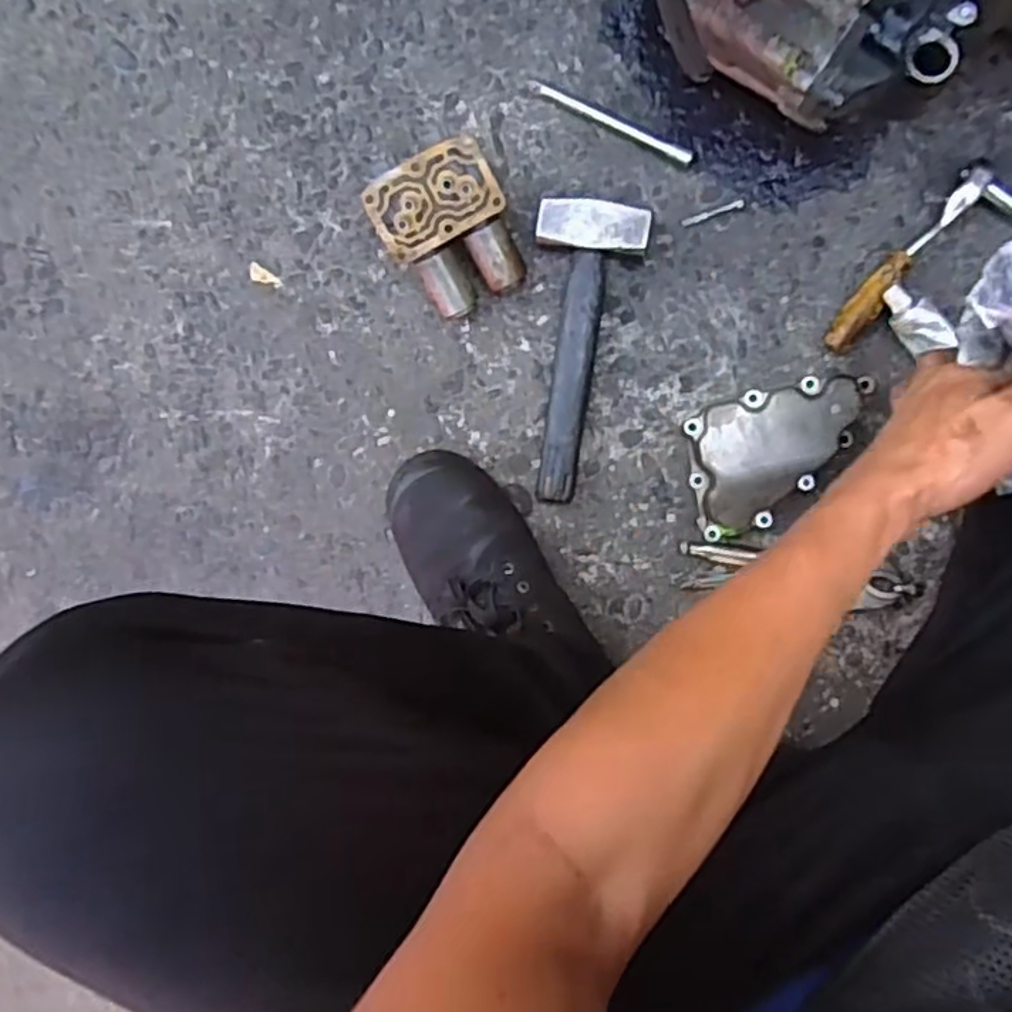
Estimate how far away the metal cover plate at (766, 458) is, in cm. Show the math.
Opposite edges: (682, 433), (874, 386)
Actual span across the line of sight ~ 16.1 cm
Span in pixels = sqrt((874 - 682)**2 + (433 - 386)**2) = 198 px
Focal length ~ 830 px
Depth = focal length * actual span / span in pixels = 830 * 16.1 / 198 = 67.5 cm
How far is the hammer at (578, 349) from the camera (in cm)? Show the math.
Opposite edges: (598, 199), (554, 502)
Actual span across the line of sight ~ 25.7 cm
Span in pixels = sqrt((598 - 554)**2 + (502 - 199)**2) = 306 px
Depth = focal length * actual span / span in pixels = 830 * 25.7 / 306 = 69.7 cm
